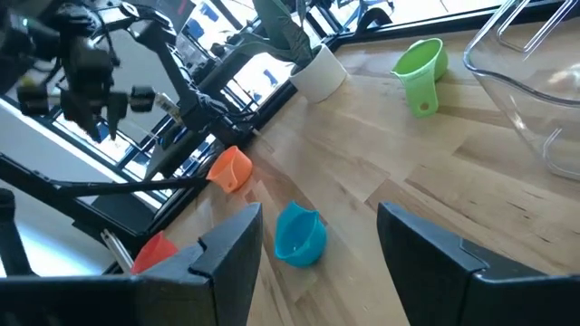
**What lateral offset do the fingertips have to make up to be aligned with the blue bowl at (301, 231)?**
Left: 0.004 m

**how far do I still have to push forward to be even with the blue bowl**
0.189 m

**Which way is the green cup from the fingertips, left or right, and how far?**
Right: 0.134 m

**how far in front of the tool tip is the green cup, along the approach**
0.265 m

